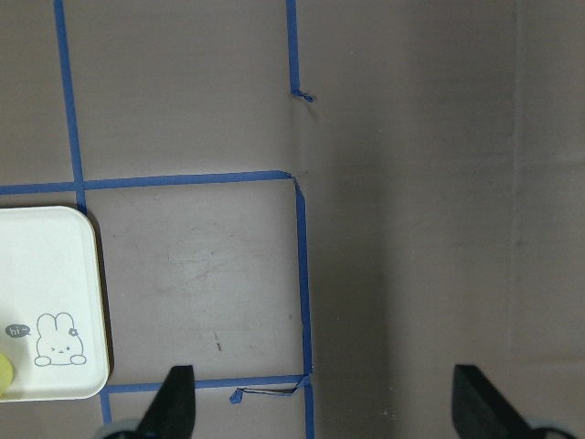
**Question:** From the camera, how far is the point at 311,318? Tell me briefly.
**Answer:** About 49.0 cm.

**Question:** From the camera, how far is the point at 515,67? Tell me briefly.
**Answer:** About 45.3 cm.

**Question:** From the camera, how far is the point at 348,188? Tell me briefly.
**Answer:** About 46.9 cm.

